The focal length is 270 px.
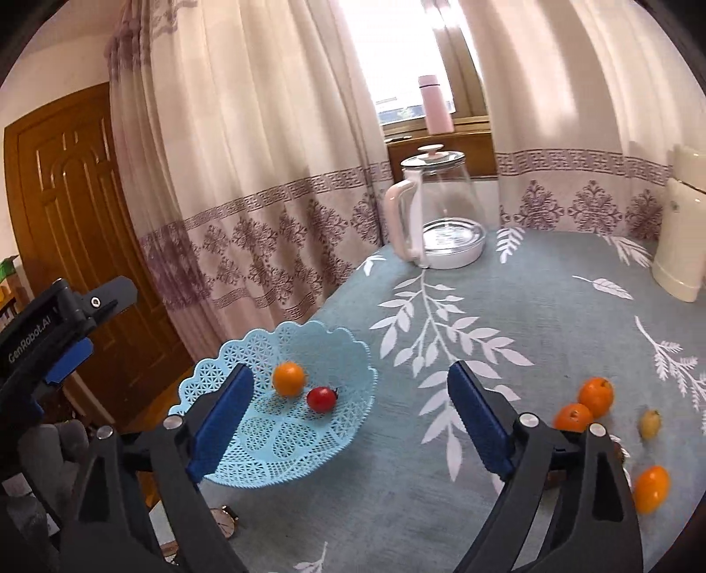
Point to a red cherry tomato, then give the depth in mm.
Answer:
(322,399), 254 mm

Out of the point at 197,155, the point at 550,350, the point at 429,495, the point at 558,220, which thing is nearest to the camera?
the point at 429,495

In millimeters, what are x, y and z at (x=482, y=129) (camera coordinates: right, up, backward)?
(331, 407, -538)

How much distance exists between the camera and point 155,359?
4.595 feet

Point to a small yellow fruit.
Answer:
[650,422]

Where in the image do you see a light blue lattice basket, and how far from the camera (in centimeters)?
(339, 352), 29.3 centimeters

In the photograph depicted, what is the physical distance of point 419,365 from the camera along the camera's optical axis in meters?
0.292

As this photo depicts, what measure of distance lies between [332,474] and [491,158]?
655 millimetres

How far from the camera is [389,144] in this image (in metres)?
0.618

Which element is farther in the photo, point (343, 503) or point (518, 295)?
point (518, 295)

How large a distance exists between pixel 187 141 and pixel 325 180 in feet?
2.433

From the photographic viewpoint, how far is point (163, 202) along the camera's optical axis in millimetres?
1098

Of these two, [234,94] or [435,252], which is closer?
[435,252]

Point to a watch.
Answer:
[223,520]

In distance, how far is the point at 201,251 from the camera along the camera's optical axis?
1089 mm

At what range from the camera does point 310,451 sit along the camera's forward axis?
8.69 inches

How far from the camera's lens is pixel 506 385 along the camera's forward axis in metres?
0.232

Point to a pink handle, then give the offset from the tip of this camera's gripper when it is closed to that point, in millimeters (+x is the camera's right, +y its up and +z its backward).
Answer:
(395, 221), offset (67, 144, -278)

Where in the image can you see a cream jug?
[682, 228]

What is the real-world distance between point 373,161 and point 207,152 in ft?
2.115

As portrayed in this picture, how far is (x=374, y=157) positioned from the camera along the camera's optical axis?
623mm

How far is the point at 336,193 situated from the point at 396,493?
0.662 metres

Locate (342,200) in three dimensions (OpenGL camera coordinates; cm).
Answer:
(-2.2, 23.5, -68.5)
